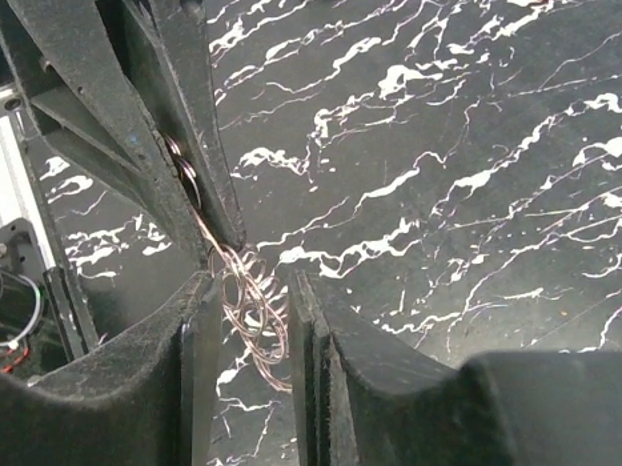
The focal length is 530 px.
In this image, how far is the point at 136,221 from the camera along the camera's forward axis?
48.7 cm

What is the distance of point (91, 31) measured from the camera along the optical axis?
0.129 m

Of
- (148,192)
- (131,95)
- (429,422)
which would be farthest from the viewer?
(148,192)

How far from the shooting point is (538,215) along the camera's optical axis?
41.9 centimetres

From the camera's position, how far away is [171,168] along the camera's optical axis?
0.156 meters

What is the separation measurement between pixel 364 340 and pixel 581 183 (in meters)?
0.390

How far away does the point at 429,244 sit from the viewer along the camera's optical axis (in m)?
0.426

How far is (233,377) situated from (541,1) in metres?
0.435

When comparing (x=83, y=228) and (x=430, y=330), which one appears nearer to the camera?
(x=430, y=330)

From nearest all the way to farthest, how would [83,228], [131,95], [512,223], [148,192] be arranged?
[131,95]
[148,192]
[512,223]
[83,228]

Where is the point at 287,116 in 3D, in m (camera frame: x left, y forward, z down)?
(0.024, 0.499, -0.112)

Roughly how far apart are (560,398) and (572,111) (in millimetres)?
470

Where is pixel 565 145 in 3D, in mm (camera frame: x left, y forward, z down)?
(-204, 437, -71)

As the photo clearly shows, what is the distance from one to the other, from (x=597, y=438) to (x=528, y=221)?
0.414 m

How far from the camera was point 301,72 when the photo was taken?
51.5 centimetres

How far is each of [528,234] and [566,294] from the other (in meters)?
0.051

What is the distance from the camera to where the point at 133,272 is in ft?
1.531

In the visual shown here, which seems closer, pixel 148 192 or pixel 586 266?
pixel 148 192

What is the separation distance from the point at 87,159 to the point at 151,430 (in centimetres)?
13.7

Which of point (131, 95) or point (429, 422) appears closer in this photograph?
point (429, 422)

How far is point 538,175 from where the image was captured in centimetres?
43.1

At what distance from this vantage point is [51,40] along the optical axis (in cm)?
12.3

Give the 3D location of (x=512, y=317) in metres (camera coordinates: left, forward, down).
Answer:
(-0.145, 0.395, 0.061)
